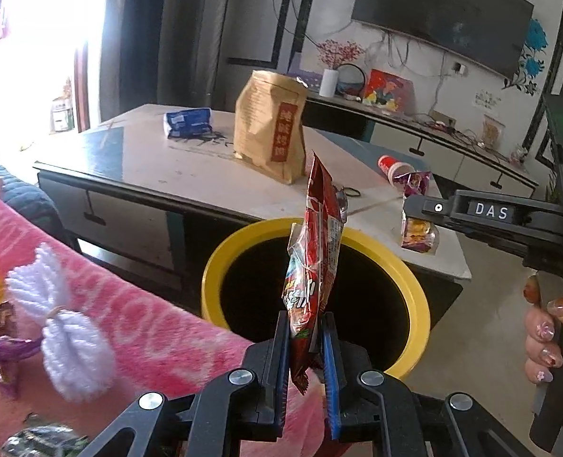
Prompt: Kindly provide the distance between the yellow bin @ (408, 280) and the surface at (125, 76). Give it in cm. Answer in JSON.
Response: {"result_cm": 184.4}

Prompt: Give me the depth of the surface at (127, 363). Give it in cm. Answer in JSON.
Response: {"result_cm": 17.0}

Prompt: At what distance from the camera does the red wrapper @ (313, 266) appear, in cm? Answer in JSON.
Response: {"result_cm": 11.6}

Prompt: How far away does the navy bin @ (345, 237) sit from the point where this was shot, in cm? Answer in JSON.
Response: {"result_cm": null}

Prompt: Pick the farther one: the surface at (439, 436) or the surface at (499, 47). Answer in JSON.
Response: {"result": "surface at (499, 47)"}

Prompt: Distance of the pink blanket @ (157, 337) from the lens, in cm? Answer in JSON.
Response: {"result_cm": 19.3}

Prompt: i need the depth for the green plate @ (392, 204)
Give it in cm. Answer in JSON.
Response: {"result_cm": null}

